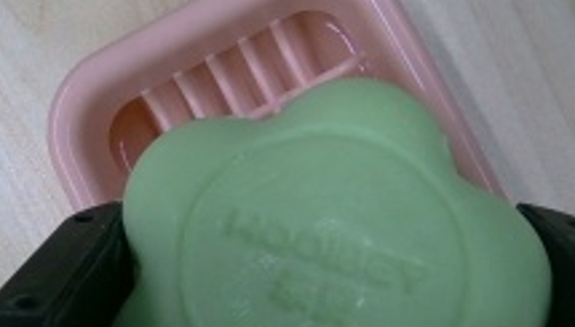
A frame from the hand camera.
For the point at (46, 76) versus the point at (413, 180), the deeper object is the point at (46, 76).
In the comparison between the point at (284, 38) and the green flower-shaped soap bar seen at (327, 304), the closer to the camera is the green flower-shaped soap bar seen at (327, 304).
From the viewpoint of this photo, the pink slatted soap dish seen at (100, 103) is 13.1 cm away.
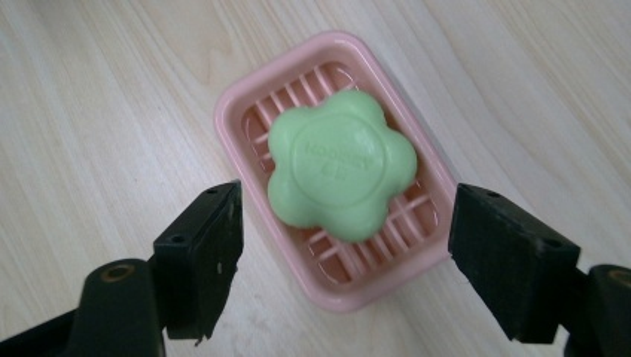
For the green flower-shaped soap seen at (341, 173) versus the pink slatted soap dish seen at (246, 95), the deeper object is the pink slatted soap dish.
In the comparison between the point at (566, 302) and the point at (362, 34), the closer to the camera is the point at (566, 302).
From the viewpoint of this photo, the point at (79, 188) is 19.5 cm away.
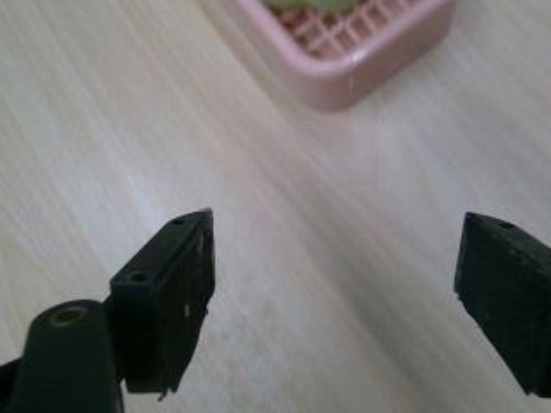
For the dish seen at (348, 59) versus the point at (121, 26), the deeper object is the point at (121, 26).
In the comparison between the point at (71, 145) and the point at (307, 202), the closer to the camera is the point at (307, 202).
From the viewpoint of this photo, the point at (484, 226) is 8.3 cm away.
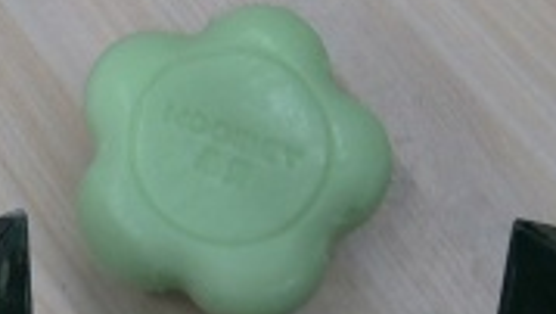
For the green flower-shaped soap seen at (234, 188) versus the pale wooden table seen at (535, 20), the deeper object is the pale wooden table.
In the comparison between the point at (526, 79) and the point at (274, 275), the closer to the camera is the point at (274, 275).
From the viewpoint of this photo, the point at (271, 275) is 12.5 cm away.
